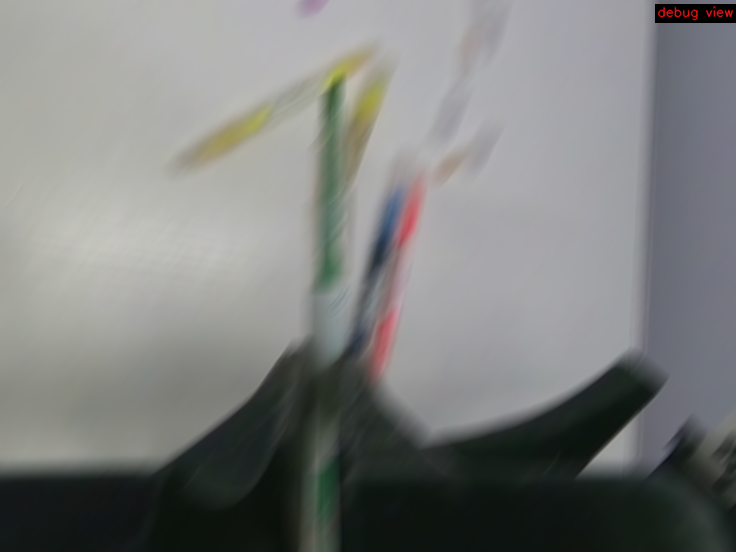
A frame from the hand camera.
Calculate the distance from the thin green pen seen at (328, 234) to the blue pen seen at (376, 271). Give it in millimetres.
approx. 215 millimeters
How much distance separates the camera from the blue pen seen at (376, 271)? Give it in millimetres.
approx. 352 millimeters
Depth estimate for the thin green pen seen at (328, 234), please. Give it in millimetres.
approx. 137 millimeters
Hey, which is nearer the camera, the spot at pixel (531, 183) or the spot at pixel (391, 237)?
the spot at pixel (391, 237)
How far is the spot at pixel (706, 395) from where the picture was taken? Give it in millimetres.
approx. 624 millimeters
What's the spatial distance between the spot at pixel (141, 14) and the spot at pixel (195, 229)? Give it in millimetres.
approx. 99 millimeters
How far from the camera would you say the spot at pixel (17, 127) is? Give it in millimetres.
approx. 228 millimeters
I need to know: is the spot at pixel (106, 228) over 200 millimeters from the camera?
yes
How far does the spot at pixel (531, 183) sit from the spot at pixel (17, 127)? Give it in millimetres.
approx. 371 millimeters
